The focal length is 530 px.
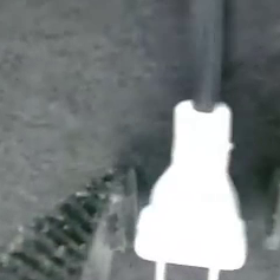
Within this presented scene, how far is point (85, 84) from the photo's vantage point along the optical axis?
10.1 cm

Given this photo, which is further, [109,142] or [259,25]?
[109,142]

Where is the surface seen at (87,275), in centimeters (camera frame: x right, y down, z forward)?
(-0.9, 2.4, 9.6)

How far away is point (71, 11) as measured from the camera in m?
0.09

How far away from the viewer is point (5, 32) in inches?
3.73

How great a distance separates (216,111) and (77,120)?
2.8cm

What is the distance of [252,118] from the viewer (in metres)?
0.10

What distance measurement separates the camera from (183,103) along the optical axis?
0.328ft

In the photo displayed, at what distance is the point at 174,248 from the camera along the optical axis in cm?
11.5

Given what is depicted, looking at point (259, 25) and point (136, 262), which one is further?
point (136, 262)

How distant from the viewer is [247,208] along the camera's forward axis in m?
0.12

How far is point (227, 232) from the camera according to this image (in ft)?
0.36

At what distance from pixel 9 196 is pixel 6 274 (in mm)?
35

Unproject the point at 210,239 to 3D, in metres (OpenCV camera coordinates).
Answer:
(0.015, 0.021, 0.112)

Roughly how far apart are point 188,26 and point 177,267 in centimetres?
7.3

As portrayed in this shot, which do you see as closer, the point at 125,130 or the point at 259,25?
the point at 259,25

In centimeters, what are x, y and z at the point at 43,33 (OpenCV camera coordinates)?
(-1.7, -1.9, 9.4)

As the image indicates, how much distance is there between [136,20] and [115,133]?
0.03m

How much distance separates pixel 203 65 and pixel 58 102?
0.100 feet

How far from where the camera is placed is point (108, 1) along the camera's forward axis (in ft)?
0.29

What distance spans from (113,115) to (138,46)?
1.7 centimetres

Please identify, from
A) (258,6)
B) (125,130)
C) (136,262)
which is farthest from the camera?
(136,262)

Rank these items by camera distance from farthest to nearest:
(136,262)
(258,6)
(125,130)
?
(136,262) > (125,130) > (258,6)
